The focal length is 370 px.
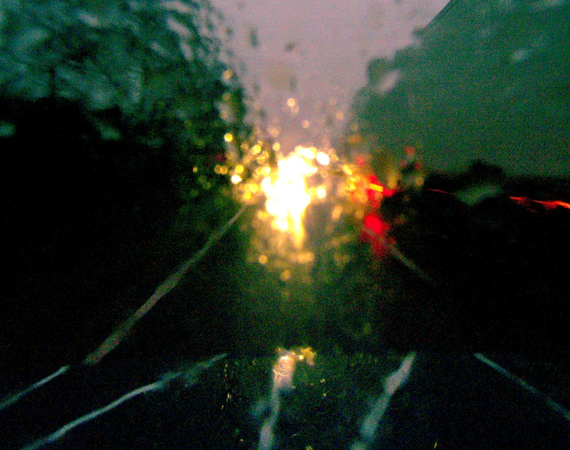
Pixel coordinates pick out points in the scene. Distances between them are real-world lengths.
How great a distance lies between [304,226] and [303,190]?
38.6ft

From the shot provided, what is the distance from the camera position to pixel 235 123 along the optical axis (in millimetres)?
45813

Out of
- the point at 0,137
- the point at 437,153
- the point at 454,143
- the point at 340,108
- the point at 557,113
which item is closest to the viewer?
the point at 340,108

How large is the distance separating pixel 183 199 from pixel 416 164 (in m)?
14.1

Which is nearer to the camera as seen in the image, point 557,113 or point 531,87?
point 557,113

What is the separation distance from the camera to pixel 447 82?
18.1ft

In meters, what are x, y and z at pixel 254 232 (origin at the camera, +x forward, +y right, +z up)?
(9.27, -0.75, -0.15)

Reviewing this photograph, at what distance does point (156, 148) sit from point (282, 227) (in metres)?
17.0

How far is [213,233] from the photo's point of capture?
9.72m

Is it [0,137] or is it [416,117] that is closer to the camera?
[416,117]

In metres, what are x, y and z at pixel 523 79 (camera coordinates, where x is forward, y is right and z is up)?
(3.68, 2.50, 1.51)

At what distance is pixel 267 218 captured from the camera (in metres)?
11.2

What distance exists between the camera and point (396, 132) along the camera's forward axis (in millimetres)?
8352

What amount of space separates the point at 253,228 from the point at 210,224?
228cm

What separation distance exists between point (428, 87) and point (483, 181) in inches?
106

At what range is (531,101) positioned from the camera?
356 cm

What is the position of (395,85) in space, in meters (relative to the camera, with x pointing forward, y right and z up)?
(8.31, 2.60, 3.27)

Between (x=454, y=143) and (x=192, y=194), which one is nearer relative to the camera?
(x=454, y=143)

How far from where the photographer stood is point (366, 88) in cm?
1109

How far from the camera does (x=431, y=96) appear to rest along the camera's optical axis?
615 centimetres

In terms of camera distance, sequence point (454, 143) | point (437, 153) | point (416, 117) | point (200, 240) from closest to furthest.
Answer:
1. point (454, 143)
2. point (437, 153)
3. point (416, 117)
4. point (200, 240)

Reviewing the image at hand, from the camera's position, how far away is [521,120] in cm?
375

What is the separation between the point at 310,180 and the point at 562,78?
29.1 meters
